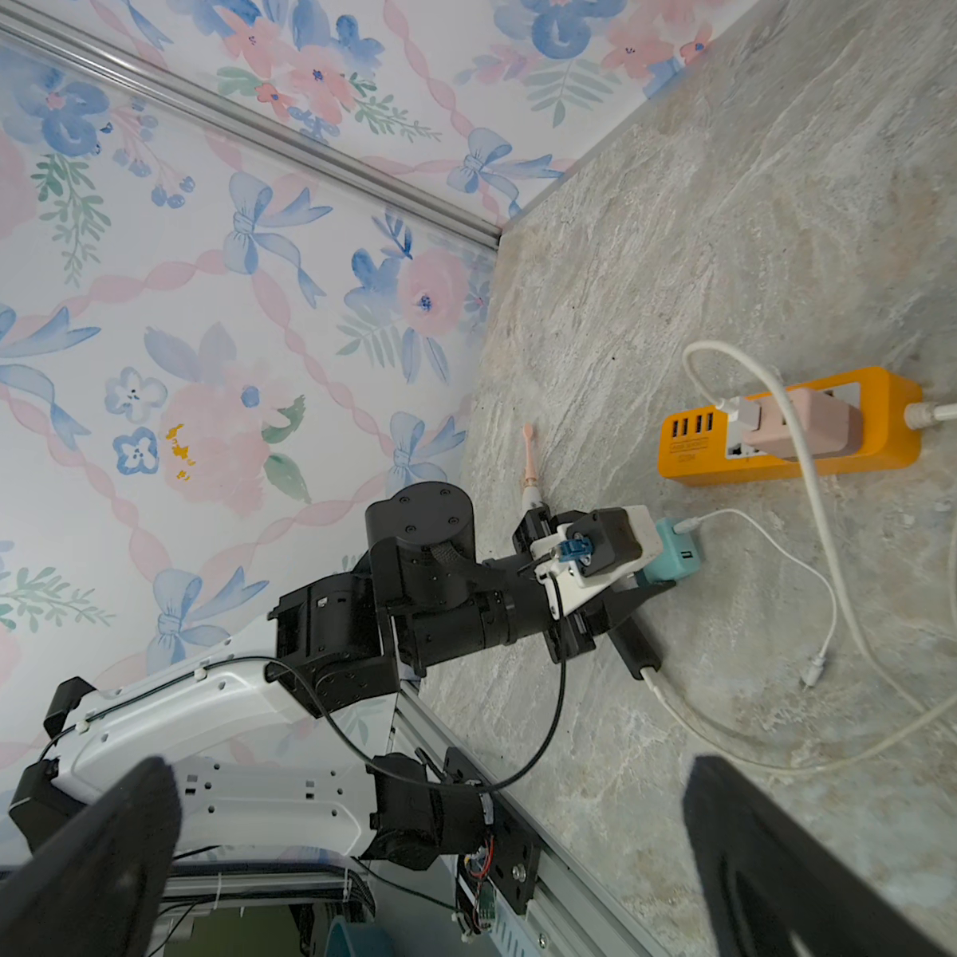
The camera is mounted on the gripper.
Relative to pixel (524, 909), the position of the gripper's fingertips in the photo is higher.
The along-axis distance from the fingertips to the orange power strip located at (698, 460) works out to 30 centimeters.
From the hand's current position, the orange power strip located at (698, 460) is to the right.
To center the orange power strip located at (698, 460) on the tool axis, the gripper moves 19 centimeters right and 8 centimeters down.
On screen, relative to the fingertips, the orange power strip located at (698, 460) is higher.
